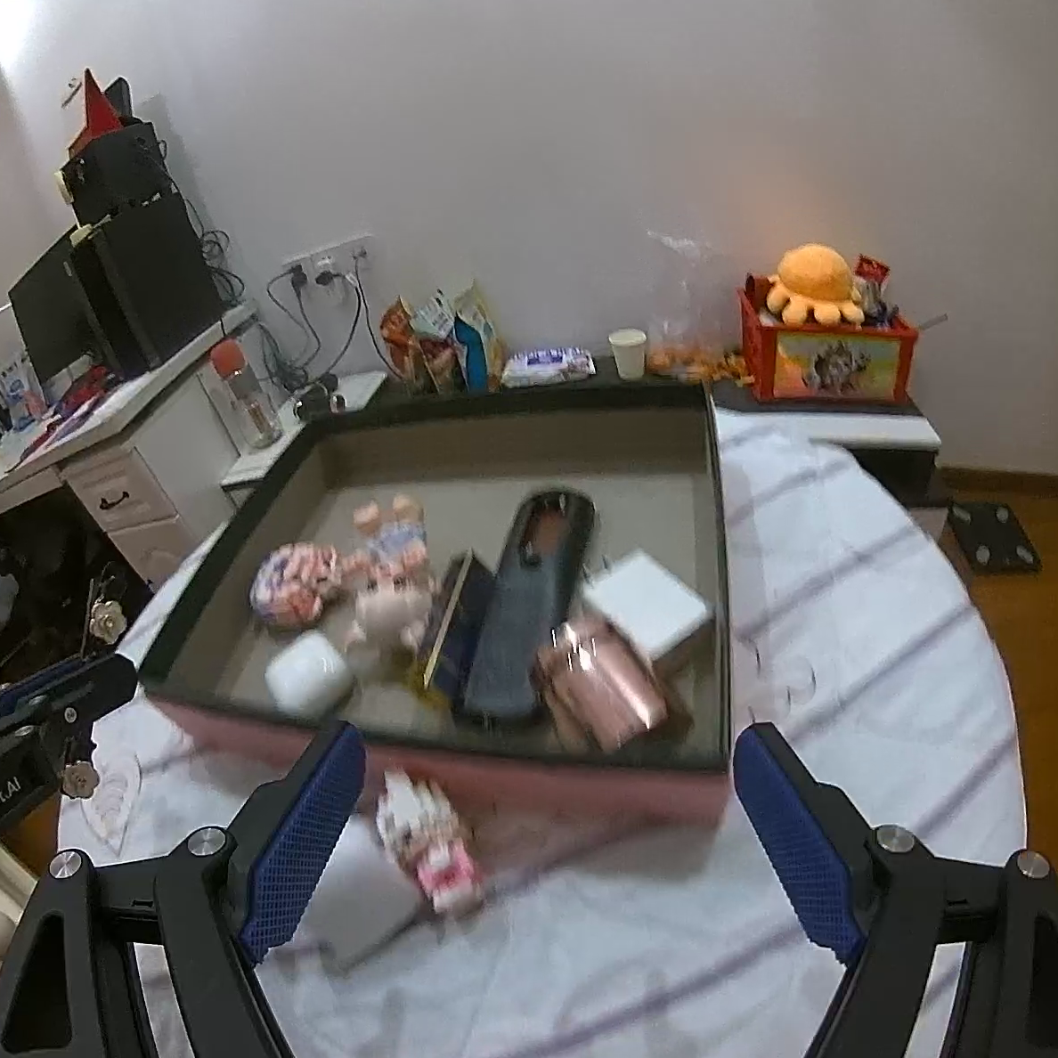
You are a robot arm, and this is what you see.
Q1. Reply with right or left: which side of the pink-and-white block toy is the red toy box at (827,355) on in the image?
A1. right

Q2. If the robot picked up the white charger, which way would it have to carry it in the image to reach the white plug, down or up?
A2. down

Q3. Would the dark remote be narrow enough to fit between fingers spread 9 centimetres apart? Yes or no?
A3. yes

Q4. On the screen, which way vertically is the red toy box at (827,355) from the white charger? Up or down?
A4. up

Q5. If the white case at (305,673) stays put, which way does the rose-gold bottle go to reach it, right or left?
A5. left

